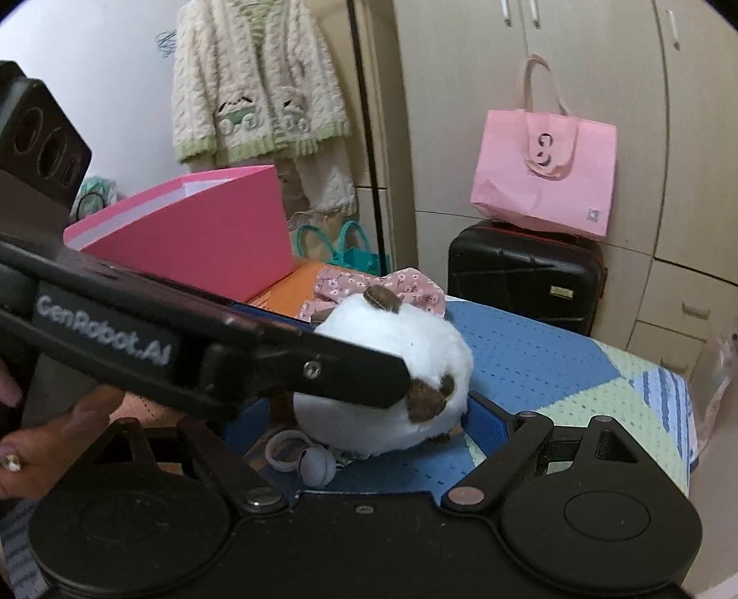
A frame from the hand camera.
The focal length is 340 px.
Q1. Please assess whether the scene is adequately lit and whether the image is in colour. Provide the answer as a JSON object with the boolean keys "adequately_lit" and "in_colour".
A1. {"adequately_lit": true, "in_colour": true}

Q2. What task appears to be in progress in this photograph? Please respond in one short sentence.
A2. A hand-held gripper appears to be grasping or handling a plush toy on a table.

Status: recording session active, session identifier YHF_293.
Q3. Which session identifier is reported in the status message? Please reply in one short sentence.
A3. The reported session identifier is YHF_293.

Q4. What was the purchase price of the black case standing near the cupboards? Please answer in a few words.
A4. The photograph cannot show its price.

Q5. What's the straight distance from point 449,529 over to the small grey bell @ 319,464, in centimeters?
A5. Approximately 9.8 cm

